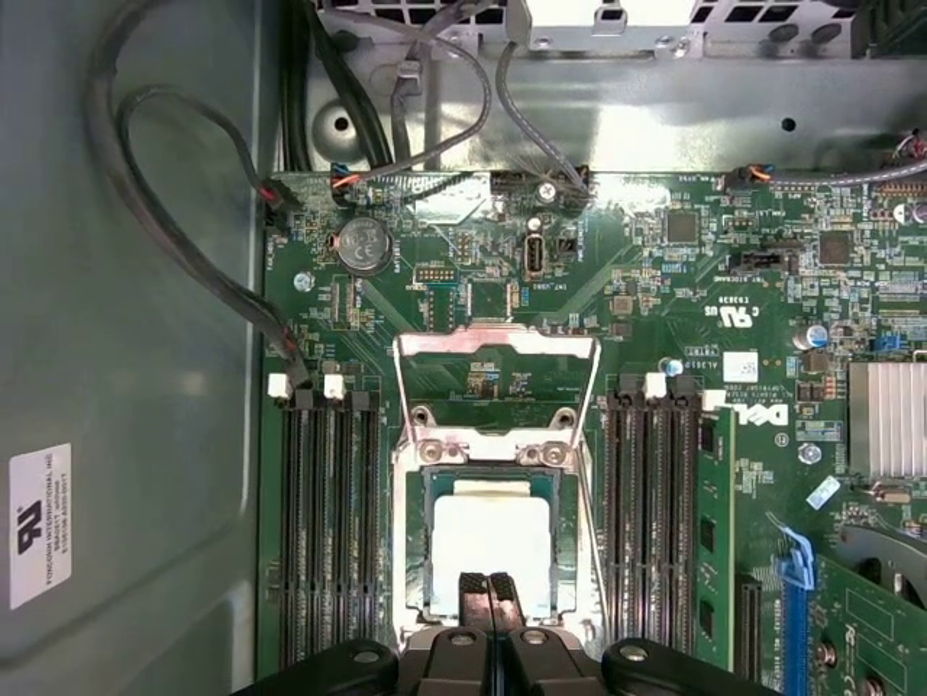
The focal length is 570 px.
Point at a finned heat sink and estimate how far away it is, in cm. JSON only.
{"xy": [887, 422], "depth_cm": 20.5}
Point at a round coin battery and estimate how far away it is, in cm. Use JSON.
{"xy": [362, 242], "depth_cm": 21.9}
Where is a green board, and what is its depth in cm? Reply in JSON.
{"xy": [651, 276], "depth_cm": 22.0}
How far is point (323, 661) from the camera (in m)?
0.10
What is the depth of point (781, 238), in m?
0.22
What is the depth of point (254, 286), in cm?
22.0
